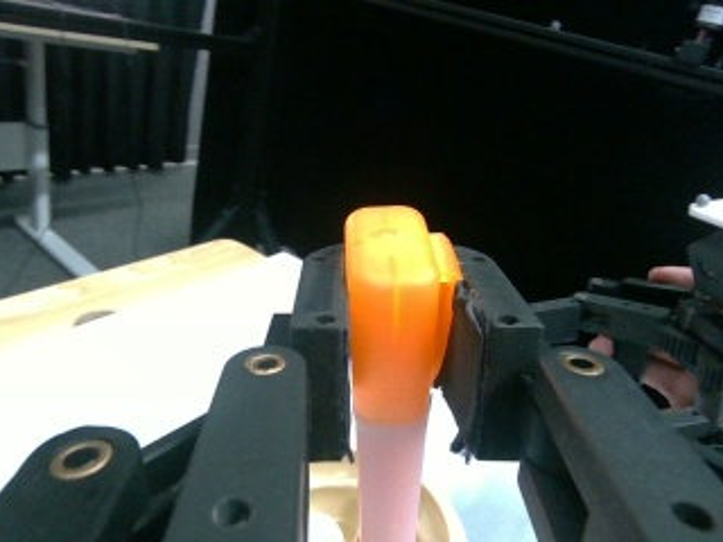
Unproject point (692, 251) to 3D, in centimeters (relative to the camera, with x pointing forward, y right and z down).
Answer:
(24.6, 16.3, -0.9)

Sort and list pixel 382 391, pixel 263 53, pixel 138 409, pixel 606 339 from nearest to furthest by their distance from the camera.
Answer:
pixel 382 391 → pixel 606 339 → pixel 138 409 → pixel 263 53

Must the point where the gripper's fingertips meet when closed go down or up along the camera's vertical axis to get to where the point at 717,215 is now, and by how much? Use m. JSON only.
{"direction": "up", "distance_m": 0.033}

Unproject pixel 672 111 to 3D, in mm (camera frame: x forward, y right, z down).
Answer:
(935, 584, -300)

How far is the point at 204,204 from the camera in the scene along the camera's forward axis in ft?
5.018

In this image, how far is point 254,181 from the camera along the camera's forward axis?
4.660 feet

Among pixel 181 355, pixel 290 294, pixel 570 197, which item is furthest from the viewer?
pixel 570 197

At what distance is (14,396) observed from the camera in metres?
0.337

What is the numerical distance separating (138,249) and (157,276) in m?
1.305

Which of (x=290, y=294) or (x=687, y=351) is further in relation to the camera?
(x=290, y=294)

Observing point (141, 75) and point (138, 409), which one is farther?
point (141, 75)

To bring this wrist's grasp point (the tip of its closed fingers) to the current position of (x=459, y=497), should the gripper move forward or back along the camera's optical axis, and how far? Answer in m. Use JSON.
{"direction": "forward", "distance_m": 0.250}

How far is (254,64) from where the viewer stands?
1.306m

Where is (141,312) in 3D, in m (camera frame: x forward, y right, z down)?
(0.459, -0.210, 0.040)

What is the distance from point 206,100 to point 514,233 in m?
0.918

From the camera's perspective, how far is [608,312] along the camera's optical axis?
0.278 metres

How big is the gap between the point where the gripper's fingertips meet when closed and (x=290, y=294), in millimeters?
451

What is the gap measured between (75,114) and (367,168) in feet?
4.685

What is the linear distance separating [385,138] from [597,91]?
0.481 m

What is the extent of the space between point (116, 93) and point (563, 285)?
1.962 meters

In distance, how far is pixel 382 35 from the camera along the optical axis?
1.179 meters

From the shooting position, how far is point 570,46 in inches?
38.80

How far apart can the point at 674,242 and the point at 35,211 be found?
1785mm

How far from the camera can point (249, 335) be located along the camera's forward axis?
0.472 meters

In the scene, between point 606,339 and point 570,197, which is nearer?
point 606,339

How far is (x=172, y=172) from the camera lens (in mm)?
2479

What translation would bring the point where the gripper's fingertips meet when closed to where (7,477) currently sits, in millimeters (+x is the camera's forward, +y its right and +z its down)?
(172, -219, 117)
